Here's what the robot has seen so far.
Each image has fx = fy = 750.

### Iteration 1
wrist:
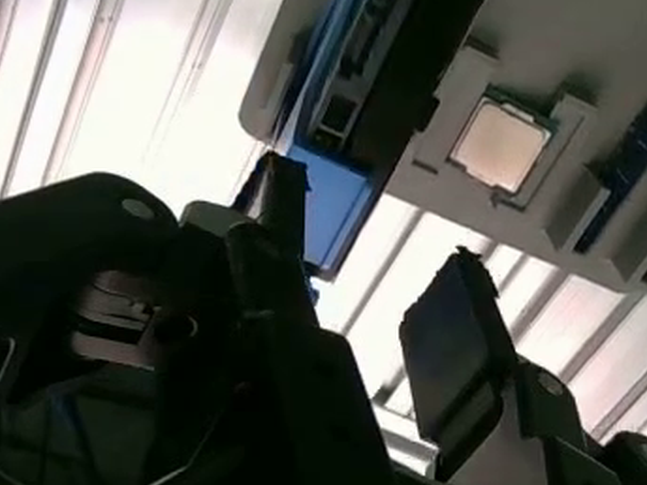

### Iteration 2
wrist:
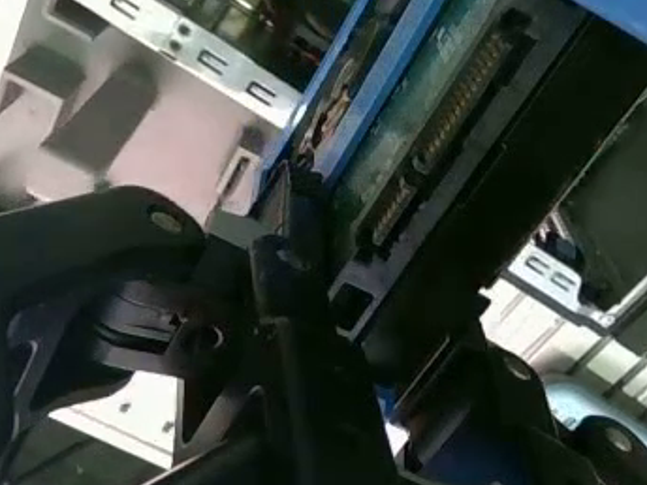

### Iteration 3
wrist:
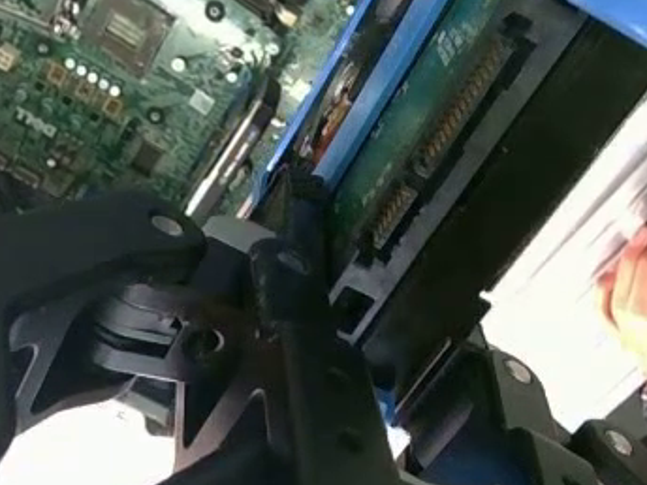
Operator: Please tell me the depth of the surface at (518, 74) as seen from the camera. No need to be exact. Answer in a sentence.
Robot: The surface at (518, 74) sits about 110 mm away.
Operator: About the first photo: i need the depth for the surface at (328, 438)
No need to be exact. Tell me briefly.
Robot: Looks like 78 mm.
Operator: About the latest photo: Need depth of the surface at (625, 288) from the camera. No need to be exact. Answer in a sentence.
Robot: The depth is 485 mm.
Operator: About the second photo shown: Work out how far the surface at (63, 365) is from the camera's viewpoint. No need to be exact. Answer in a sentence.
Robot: The camera is 100 mm from the surface at (63, 365).
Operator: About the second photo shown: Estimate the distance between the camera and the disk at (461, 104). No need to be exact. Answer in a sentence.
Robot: That's 118 mm.
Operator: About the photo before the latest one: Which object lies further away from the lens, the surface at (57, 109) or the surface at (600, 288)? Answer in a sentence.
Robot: I'd go with the surface at (57, 109).
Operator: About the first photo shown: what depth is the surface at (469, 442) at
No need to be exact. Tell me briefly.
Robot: About 120 mm.
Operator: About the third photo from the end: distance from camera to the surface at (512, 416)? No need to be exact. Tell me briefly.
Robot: Looks like 111 mm.
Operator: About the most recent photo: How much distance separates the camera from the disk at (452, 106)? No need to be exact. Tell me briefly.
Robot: 115 mm.
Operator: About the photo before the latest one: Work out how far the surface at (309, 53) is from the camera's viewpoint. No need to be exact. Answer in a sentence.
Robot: It's 308 mm away.
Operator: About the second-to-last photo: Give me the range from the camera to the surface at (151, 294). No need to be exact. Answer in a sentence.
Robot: It's roughly 109 mm from the lens.
